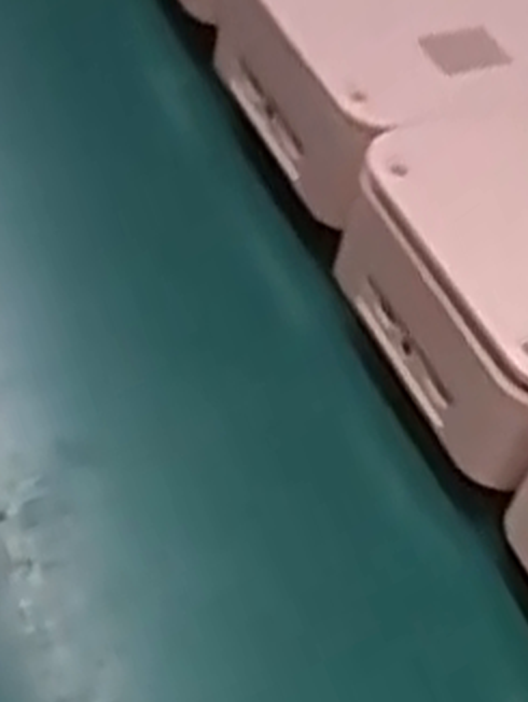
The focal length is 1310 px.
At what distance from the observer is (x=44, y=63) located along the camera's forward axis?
0.50 m

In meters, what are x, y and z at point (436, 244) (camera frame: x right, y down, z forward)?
(0.045, -0.027, 0.350)

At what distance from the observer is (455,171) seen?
1.220 feet

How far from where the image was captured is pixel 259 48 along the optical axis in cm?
42.2

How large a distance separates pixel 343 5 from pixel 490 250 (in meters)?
0.11

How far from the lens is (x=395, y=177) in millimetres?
364

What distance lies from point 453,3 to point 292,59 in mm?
59

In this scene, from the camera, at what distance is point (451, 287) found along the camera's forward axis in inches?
13.41

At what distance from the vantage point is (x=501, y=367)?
327 millimetres

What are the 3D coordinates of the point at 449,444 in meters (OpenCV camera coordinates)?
(0.051, 0.026, 0.360)

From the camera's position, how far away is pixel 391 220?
362 millimetres

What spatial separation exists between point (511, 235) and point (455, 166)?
0.100ft

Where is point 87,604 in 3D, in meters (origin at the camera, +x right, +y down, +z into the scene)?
(-0.048, 0.069, 0.352)

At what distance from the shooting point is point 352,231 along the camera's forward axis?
1.285 ft

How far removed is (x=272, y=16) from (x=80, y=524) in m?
0.16

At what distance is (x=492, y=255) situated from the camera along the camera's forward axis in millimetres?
347
